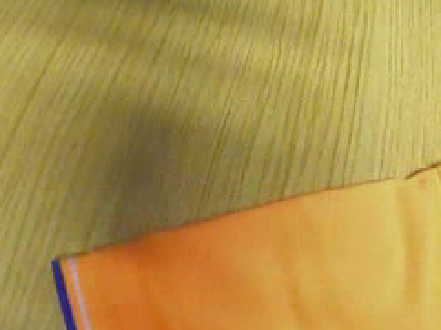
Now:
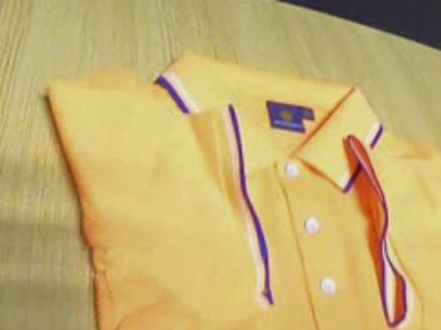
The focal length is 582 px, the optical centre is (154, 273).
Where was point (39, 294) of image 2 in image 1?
out of view
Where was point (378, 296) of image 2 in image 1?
out of view
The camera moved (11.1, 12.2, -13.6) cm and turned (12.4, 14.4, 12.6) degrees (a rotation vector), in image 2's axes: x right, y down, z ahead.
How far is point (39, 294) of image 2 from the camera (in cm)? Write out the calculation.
Same point in image 1: out of view, so can't triangulate
Depth: about 29.1 cm
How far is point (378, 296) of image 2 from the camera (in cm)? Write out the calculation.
Same point in image 1: out of view, so can't triangulate
Depth: about 33.6 cm
